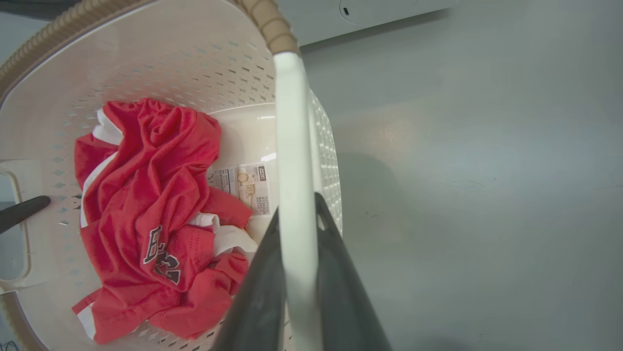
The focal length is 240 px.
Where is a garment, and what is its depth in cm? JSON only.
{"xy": [148, 152], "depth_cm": 21.1}
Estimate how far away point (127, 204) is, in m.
0.202
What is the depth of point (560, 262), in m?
0.200
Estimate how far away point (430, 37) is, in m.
0.241
